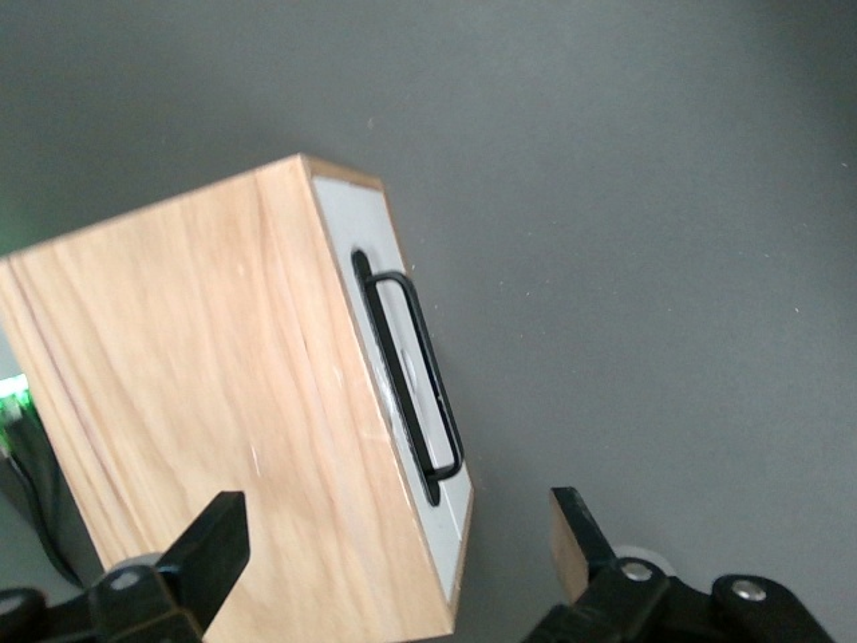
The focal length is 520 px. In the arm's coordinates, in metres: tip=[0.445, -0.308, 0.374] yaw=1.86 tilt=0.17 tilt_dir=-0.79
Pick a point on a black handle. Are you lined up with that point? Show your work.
Black handle: at (433, 476)
Going straight down, the gripper lands at: (477, 325)
Error right in the image ≈ -0.024 m
Error up in the image ≈ -0.090 m
Image right, in the arm's axes = (cos(yaw), sin(yaw)) = (cos(1.86), sin(1.86)) = (-0.285, 0.958)
Image up, in the arm's axes = (-sin(yaw), cos(yaw)) = (-0.958, -0.285)
Move = error right · image right + error up · image up = -0.024 · (-0.285, 0.958) + (-0.090) · (-0.958, -0.285) = (0.093, 0.003) m
New position = tip + move = (0.445, -0.308) + (0.093, 0.003) = (0.538, -0.305) m
Length of the move = √(0.093² + 0.003²) = 0.093 m
Lined up (within 0.02 m)? 0.093 ≥ 0.02, so no
